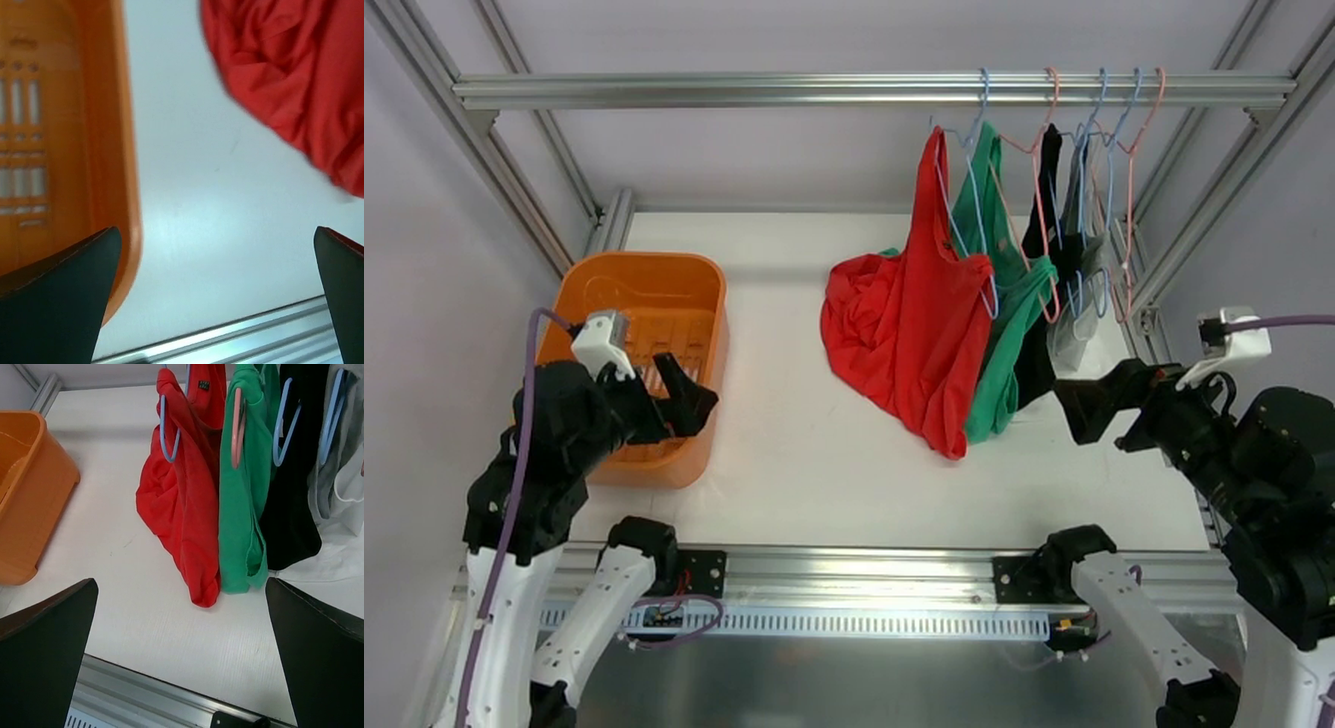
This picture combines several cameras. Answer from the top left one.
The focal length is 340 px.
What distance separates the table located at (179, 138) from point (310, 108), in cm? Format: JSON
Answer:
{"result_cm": 19.8}
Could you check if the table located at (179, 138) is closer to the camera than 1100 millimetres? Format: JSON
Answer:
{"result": true}
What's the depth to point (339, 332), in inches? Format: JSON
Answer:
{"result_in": 4.4}
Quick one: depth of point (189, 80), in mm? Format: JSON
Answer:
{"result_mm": 464}
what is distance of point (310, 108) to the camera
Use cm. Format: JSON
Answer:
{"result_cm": 47.4}
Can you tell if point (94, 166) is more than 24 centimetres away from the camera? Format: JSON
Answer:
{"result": true}
